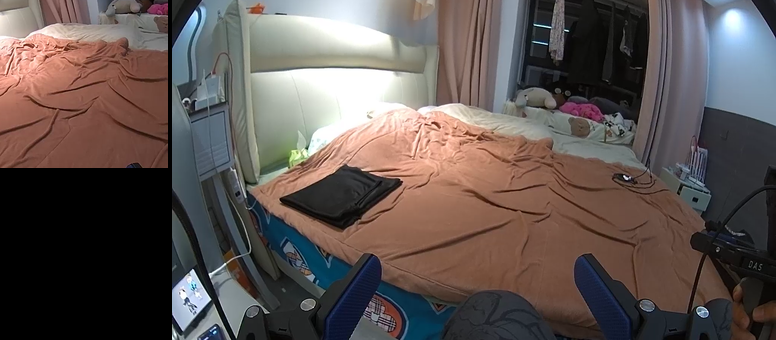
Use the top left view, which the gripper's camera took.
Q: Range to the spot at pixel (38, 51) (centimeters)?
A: 93.7 centimeters
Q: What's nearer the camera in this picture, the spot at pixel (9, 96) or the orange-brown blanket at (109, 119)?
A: the orange-brown blanket at (109, 119)
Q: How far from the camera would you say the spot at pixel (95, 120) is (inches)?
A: 15.5 inches
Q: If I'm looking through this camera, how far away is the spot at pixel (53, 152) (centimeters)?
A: 31.3 centimeters
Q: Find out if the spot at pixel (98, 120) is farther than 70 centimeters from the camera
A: no
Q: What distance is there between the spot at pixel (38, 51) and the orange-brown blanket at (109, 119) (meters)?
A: 0.659 meters
